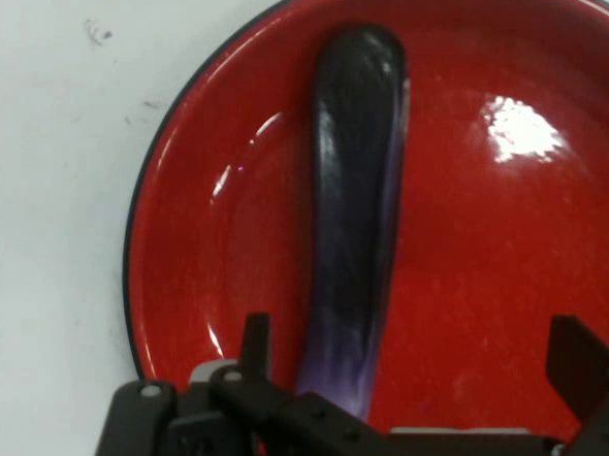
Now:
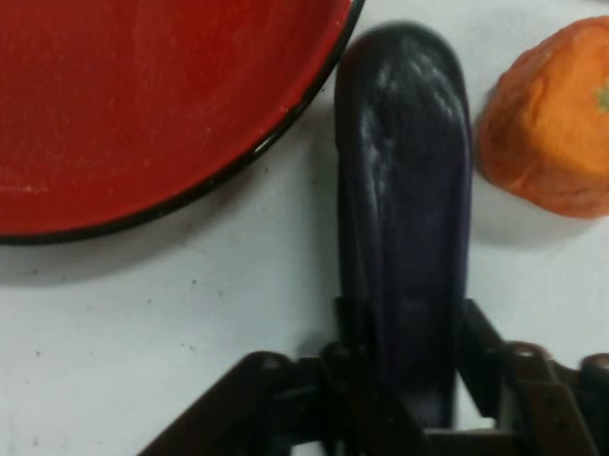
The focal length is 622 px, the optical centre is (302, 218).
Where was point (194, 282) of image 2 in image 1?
out of view
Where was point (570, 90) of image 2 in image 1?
out of view
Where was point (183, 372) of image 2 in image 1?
out of view
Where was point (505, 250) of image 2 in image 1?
out of view
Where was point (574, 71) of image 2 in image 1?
out of view
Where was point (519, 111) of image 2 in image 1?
out of view
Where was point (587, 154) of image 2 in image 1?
out of view
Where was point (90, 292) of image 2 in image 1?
out of view
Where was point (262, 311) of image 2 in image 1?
out of view
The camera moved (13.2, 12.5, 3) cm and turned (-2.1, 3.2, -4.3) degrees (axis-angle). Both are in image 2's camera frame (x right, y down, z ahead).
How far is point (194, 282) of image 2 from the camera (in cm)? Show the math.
In image 1: out of view, so can't triangulate
Depth by eye ≈ 23.4 cm
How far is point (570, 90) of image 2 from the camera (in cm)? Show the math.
In image 1: out of view, so can't triangulate
Depth by eye ≈ 17.6 cm
